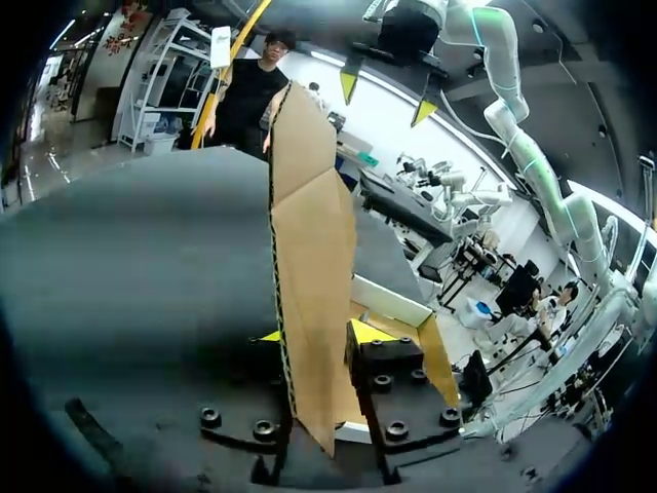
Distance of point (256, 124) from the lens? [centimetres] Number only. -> 132.0
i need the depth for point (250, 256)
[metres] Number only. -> 0.270
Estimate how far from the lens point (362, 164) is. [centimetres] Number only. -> 420.5
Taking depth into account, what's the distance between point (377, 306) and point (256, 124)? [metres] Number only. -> 1.503
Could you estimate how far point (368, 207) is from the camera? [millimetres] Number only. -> 1348
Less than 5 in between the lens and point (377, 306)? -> no
